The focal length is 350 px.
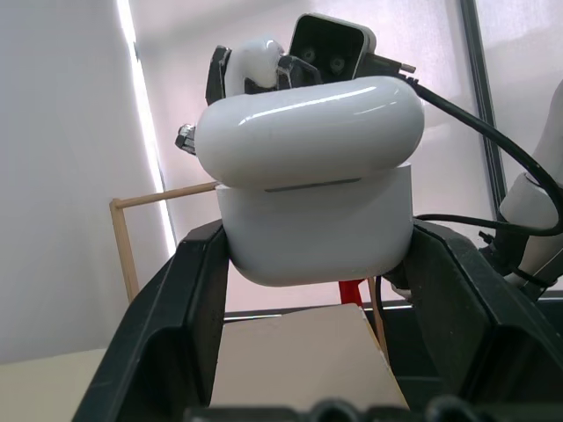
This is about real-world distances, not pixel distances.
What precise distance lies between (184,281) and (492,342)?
0.058m

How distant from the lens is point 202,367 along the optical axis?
67 millimetres

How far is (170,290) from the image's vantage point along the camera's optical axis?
6.5 cm

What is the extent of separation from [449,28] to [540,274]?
1.218 meters

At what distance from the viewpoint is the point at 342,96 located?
0.233 ft

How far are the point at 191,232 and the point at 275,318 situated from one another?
0.610 meters

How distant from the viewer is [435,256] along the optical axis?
78 millimetres

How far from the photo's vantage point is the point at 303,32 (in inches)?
7.79

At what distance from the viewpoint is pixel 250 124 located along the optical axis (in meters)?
0.071

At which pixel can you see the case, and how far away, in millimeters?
[311, 192], 84 millimeters

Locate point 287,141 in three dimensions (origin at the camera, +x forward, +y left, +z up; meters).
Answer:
(0.071, -0.001, 0.015)

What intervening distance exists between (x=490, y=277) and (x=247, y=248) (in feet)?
0.178

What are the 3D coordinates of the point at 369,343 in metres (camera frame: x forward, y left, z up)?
(0.492, -0.127, -0.186)

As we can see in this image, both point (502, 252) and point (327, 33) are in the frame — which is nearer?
point (327, 33)

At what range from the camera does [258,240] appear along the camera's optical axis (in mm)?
88

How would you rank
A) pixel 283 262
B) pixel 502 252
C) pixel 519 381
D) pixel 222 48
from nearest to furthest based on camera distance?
pixel 519 381, pixel 283 262, pixel 222 48, pixel 502 252

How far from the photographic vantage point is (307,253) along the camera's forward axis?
0.088 metres

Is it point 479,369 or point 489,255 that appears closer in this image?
point 479,369
